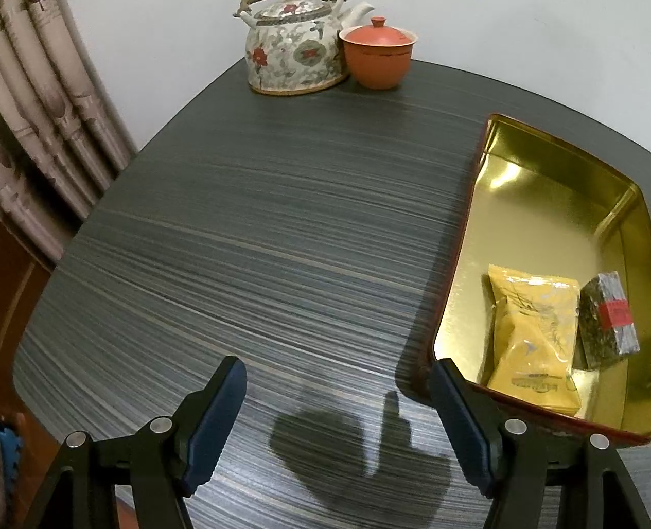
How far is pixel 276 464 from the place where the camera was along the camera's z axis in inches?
5.88

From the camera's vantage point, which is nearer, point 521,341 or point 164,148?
point 521,341

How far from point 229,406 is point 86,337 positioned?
19.4cm

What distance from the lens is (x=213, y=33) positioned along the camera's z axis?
43.8 cm

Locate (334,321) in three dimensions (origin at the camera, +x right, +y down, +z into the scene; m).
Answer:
(0.005, 0.035, 0.193)

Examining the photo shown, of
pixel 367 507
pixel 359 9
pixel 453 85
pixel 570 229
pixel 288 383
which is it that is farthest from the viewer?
pixel 453 85

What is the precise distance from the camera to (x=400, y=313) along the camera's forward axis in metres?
0.192

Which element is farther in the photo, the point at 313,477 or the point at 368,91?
the point at 368,91

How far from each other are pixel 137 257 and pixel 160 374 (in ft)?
0.351

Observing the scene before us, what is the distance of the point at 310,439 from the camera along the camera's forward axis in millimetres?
156

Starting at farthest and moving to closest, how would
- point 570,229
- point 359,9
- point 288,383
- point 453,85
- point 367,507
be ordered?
point 453,85
point 359,9
point 570,229
point 288,383
point 367,507

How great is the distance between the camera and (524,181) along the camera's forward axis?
0.244m

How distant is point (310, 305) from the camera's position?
20.0 centimetres

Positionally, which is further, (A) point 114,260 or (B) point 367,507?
(A) point 114,260

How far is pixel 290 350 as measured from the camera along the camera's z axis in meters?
0.185

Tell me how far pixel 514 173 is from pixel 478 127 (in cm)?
7.9

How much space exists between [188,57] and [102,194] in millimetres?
504

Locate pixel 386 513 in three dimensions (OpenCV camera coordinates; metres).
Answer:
(0.032, 0.135, 0.130)

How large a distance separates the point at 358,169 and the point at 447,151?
0.092m

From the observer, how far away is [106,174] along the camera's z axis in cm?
73.6

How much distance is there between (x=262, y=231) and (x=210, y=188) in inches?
3.05

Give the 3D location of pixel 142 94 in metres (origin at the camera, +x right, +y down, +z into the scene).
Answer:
(-0.453, -0.422, 0.603)

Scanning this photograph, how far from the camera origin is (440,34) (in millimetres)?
344
